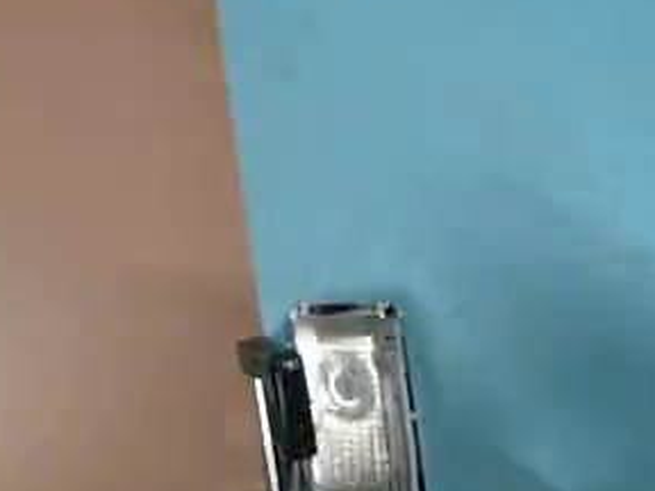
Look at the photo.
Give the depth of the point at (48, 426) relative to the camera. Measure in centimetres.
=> 33.0 cm.
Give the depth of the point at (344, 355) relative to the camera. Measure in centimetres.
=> 13.0 cm.
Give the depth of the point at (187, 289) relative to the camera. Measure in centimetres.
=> 30.7 cm.
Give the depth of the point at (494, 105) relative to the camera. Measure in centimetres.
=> 12.4 cm.
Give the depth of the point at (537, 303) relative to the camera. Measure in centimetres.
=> 12.3 cm.
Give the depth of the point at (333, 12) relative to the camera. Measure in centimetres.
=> 13.3 cm.
